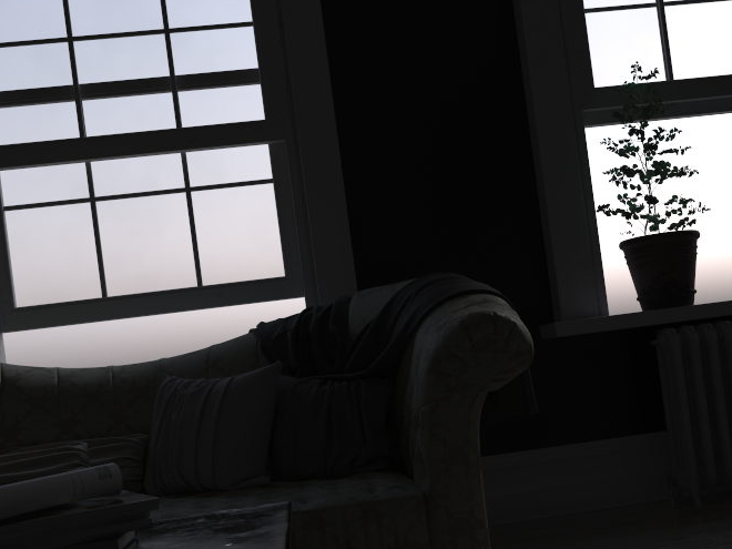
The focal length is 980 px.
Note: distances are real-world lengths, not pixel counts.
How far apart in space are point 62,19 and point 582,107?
242 cm

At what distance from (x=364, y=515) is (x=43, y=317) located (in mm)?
2195

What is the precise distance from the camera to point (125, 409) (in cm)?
384

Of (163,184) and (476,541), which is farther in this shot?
(163,184)

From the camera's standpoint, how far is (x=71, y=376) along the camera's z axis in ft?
12.9

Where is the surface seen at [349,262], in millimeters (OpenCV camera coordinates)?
(-72, -53, 4519)

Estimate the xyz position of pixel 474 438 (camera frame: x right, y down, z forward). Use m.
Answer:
(0.33, 0.50, 2.94)

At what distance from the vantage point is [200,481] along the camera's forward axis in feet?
11.3

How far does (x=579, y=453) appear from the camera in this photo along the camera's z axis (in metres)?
4.62

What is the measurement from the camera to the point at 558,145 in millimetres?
4644

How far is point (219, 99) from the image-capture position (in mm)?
4611

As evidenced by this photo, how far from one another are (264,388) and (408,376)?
53cm

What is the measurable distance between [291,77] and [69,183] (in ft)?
3.66

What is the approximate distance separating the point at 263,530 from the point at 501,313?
1504 millimetres

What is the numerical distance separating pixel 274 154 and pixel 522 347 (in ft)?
6.68

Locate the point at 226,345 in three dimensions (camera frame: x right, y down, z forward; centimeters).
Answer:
(-56, 29, 401)

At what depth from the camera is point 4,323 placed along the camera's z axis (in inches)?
176

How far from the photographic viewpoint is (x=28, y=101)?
4.55 metres

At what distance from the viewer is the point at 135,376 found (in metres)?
3.94

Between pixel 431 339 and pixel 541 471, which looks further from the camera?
pixel 541 471

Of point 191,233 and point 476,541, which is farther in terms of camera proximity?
point 191,233
